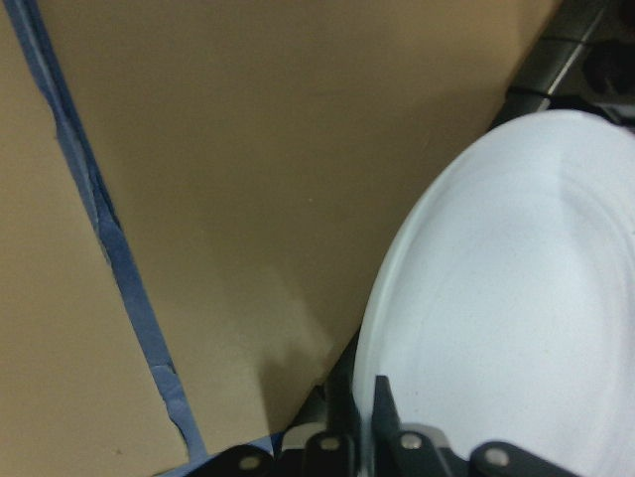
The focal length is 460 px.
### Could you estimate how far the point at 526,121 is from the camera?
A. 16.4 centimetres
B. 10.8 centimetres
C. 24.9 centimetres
A

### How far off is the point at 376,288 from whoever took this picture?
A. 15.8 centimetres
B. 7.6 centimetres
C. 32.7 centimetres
A

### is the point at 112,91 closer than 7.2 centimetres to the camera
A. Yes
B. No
B

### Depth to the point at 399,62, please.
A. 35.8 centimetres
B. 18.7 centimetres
B

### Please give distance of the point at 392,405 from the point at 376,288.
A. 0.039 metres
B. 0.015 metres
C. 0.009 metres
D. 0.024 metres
A

